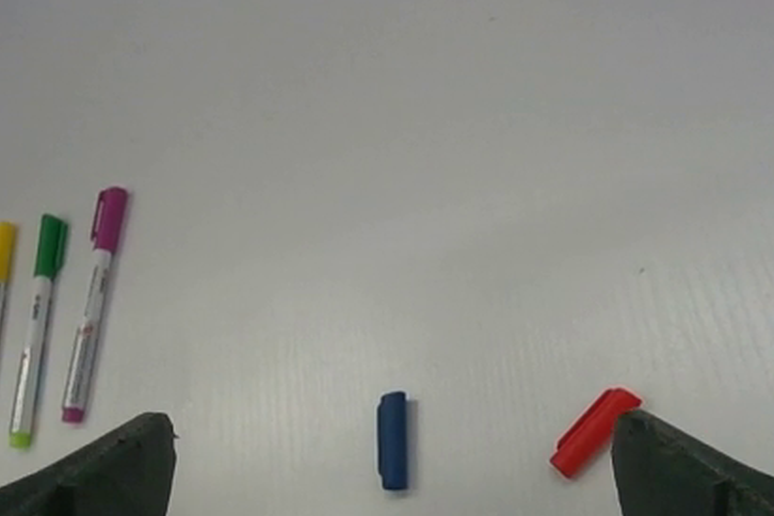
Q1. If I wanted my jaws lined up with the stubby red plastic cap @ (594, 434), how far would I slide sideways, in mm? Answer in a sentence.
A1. The lateral offset of the stubby red plastic cap @ (594, 434) from the gripper fingertips is 78 millimetres right.

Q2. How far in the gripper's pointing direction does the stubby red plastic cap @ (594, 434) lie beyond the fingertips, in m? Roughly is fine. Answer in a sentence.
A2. The approach depth from the fingertips to the stubby red plastic cap @ (594, 434) is about 0.07 metres.

